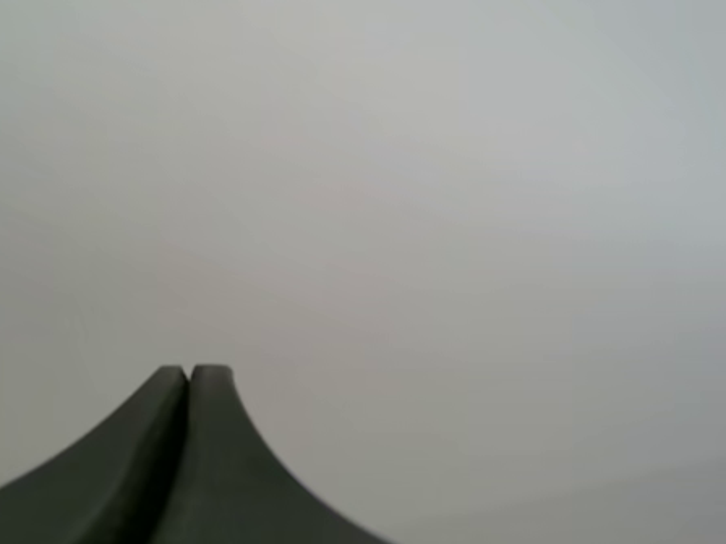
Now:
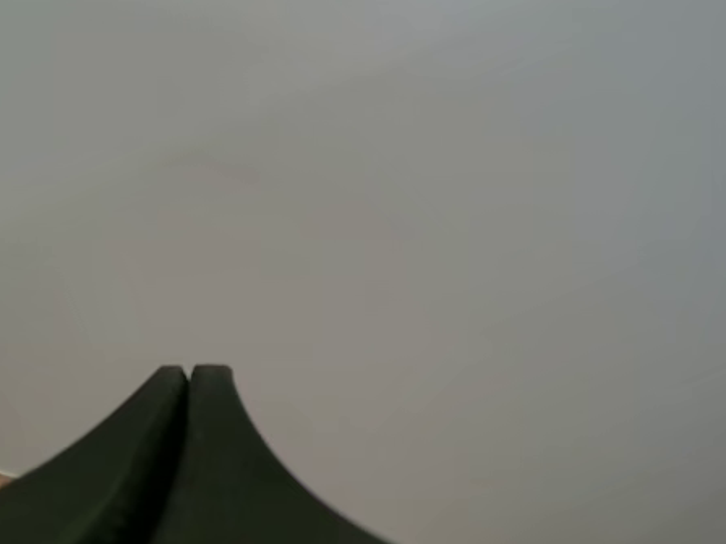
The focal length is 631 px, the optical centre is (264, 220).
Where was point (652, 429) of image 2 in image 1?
out of view
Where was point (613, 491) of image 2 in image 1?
out of view
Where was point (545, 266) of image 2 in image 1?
out of view
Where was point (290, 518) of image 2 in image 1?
on the gripper
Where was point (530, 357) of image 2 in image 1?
out of view
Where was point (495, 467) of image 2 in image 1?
out of view
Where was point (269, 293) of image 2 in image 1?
out of view
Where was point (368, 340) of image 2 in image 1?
out of view
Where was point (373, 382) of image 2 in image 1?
out of view
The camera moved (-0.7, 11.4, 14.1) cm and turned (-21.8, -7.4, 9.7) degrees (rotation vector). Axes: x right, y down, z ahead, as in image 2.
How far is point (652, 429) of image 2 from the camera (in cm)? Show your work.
Same point in image 1: out of view, so can't triangulate
Estimated depth: about 33.2 cm
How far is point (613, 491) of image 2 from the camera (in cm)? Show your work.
Same point in image 1: out of view, so can't triangulate
Estimated depth: about 35.7 cm
